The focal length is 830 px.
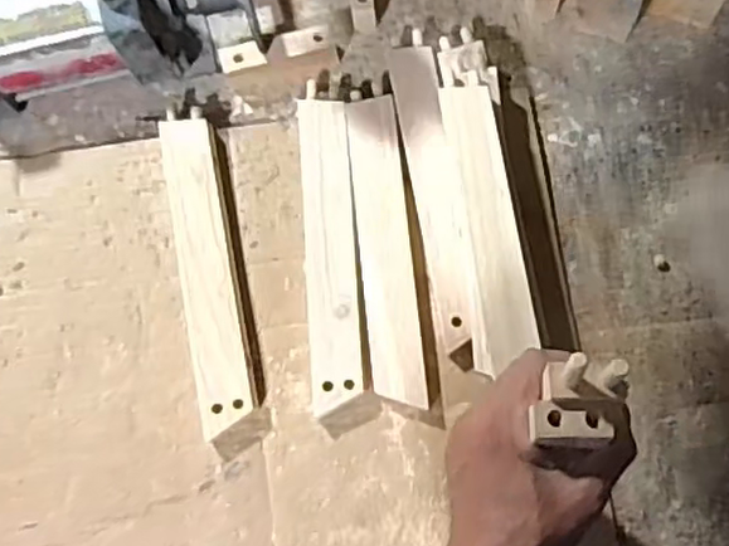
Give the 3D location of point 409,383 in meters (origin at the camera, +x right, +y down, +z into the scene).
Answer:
(0.039, 0.095, 0.710)

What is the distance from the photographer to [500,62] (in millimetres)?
794

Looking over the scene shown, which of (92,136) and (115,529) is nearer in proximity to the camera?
(115,529)

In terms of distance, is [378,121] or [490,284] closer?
[490,284]

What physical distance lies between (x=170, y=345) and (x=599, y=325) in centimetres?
38.1

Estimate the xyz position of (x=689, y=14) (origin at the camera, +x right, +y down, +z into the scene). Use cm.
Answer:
(31.1, -24.8, 77.9)

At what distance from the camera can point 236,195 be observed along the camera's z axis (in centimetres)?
77.8

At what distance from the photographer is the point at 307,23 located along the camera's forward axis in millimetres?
831

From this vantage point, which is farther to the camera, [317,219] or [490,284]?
[317,219]

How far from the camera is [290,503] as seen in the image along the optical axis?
703 millimetres

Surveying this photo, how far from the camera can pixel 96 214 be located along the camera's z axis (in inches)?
30.69

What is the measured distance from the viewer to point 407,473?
0.708 meters

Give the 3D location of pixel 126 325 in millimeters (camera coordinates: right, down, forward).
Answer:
(-208, 46, 751)

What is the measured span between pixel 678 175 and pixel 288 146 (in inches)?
14.52

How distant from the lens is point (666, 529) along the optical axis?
0.686 meters

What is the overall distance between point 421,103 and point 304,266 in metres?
0.184

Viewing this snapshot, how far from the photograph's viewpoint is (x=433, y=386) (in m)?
0.721

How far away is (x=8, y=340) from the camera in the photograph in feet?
2.471

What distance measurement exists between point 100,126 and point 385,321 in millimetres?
333

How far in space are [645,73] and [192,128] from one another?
0.433m

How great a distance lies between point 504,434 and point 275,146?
1.430ft
